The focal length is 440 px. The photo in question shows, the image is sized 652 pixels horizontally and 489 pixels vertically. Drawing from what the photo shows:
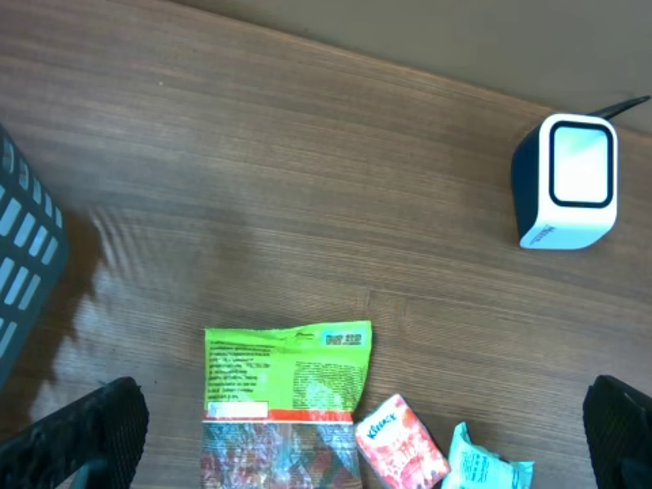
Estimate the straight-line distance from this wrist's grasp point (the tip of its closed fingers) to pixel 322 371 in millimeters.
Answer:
286

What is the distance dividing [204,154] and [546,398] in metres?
0.417

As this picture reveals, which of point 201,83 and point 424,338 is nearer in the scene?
point 424,338

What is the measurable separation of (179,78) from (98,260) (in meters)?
0.212

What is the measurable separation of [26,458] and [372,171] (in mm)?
429

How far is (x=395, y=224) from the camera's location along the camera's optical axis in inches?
17.89

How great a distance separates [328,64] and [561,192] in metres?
0.296

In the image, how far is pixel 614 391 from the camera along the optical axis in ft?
0.257

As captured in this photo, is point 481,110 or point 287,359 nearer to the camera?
point 287,359

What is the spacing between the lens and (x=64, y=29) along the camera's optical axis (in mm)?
494

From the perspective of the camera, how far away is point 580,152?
0.411 m

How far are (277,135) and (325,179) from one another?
0.071 meters

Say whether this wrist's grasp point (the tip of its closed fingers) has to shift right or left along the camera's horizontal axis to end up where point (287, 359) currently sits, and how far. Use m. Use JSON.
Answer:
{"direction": "left", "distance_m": 0.040}

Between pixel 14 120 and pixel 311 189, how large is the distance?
0.292 meters

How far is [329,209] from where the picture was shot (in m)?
0.452

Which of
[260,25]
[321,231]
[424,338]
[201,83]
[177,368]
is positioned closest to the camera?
[177,368]

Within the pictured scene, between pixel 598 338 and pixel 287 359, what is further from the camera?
pixel 598 338

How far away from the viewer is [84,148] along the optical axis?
1.474 ft

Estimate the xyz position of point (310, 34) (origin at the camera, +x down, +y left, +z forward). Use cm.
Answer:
(-24.7, 1.7, 52.2)

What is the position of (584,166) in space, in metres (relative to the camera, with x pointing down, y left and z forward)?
(-0.077, -0.255, 0.411)

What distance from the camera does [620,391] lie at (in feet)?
0.253

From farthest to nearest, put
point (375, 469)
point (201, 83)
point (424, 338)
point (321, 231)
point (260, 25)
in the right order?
point (260, 25) → point (201, 83) → point (321, 231) → point (424, 338) → point (375, 469)

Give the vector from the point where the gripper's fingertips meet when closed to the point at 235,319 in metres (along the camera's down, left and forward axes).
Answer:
(0.034, 0.088, 0.312)

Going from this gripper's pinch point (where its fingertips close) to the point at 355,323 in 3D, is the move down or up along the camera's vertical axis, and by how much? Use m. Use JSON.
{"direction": "down", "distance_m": 0.037}

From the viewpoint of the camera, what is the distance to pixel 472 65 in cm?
50.6

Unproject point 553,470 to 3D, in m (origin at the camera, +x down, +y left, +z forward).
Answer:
(0.209, -0.210, 0.386)

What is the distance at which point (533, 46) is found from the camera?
458mm
